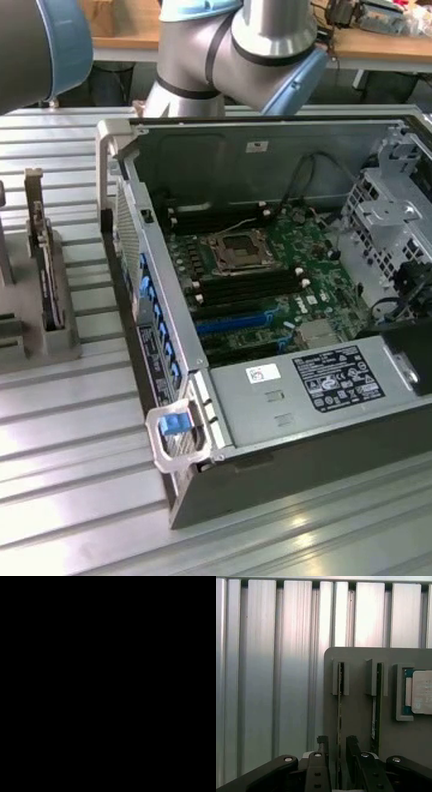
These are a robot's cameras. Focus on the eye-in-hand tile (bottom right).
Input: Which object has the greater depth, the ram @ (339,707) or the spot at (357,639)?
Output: The spot at (357,639) is more distant.
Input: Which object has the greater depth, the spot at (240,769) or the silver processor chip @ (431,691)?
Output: The spot at (240,769) is more distant.
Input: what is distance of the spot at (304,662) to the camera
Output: It's 0.197 m away.
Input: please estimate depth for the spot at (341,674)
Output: Maybe 0.168 m.
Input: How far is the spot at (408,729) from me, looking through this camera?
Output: Somewhere near 0.186 m.
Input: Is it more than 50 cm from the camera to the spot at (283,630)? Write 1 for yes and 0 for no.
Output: 0
